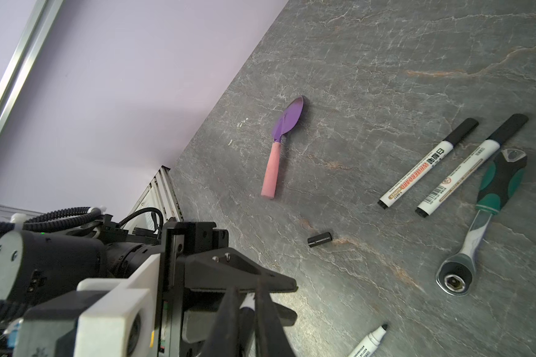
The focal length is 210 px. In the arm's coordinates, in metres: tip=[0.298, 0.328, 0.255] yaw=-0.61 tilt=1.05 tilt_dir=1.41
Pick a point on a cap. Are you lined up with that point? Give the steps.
Cap: pixel (320, 239)
Where the gripper would land if lowered vertically: (357, 287)
Error right in the picture ≈ -0.037 m
Error up in the picture ≈ 0.058 m
Picture right, in the arm's axes = (cos(yaw), sin(yaw)) = (cos(-0.61), sin(-0.61)) = (0.820, -0.573)
Picture up, in the arm's axes = (-sin(yaw), cos(yaw)) = (0.573, 0.820)
Move = error right × picture right + error up × picture up = -0.037 × (0.820, -0.573) + 0.058 × (0.573, 0.820) = (0.003, 0.069) m
New position = tip + move = (0.298, 0.328) + (0.003, 0.069) = (0.301, 0.397) m
Length of the move = √(0.003² + 0.069²) = 0.069 m
Lined up (within 0.02 m)? 0.069 ≥ 0.02, so no
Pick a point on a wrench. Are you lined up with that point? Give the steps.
Wrench: pixel (487, 207)
Where the gripper would land if lowered vertically: (357, 287)
Error right in the picture ≈ 0.138 m
Error up in the picture ≈ 0.071 m
Picture right, in the arm's axes = (cos(yaw), sin(yaw)) = (cos(-0.61), sin(-0.61)) = (0.820, -0.573)
Picture up, in the arm's axes = (-sin(yaw), cos(yaw)) = (0.573, 0.820)
Move = error right × picture right + error up × picture up = 0.138 × (0.820, -0.573) + 0.071 × (0.573, 0.820) = (0.154, -0.021) m
New position = tip + move = (0.298, 0.328) + (0.154, -0.021) = (0.452, 0.307) m
Length of the move = √(0.154² + (-0.021)²) = 0.155 m
Lined up (within 0.02 m)? 0.155 ≥ 0.02, so no
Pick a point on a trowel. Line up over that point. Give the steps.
Trowel: pixel (273, 164)
Where the gripper would land if lowered vertically: (357, 287)
Error right in the picture ≈ -0.100 m
Error up in the picture ≈ 0.191 m
Picture right, in the arm's axes = (cos(yaw), sin(yaw)) = (cos(-0.61), sin(-0.61)) = (0.820, -0.573)
Picture up, in the arm's axes = (-sin(yaw), cos(yaw)) = (0.573, 0.820)
Move = error right × picture right + error up × picture up = -0.100 × (0.820, -0.573) + 0.191 × (0.573, 0.820) = (0.027, 0.214) m
New position = tip + move = (0.298, 0.328) + (0.027, 0.214) = (0.325, 0.542) m
Length of the move = √(0.027² + 0.214²) = 0.216 m
Lined up before the move (within 0.02 m)? 0.216 ≥ 0.02, so no
